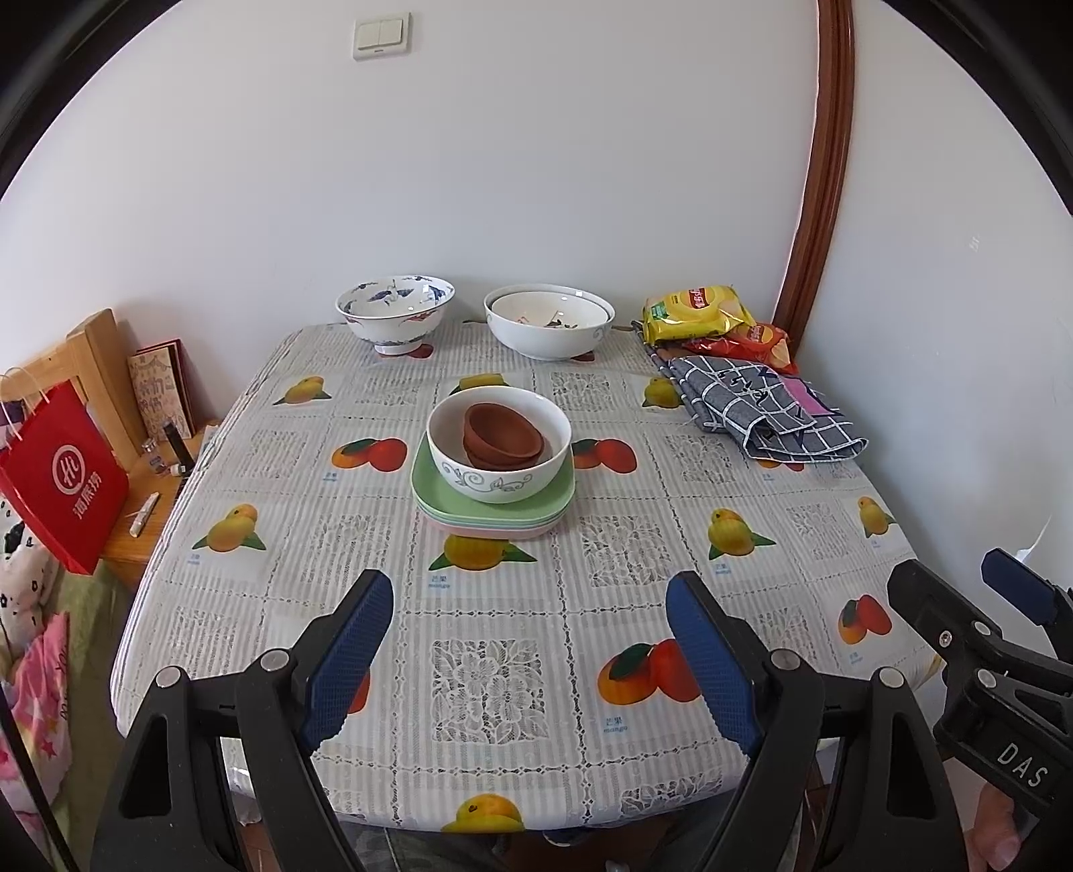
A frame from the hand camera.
**Which is closer to the camera if you compare the grey checked cloth and the white ceramic bowl @ (482, 485)?**
The white ceramic bowl

**width of the white ceramic bowl @ (482, 485)? No need to be exact. Write numbers in words.**
One hundred nineteen millimetres

**From this vantage point, how far off is the green plate @ (441, 501)? No need to be exact. Write numbers in words.**
Three hundred thirty-four millimetres

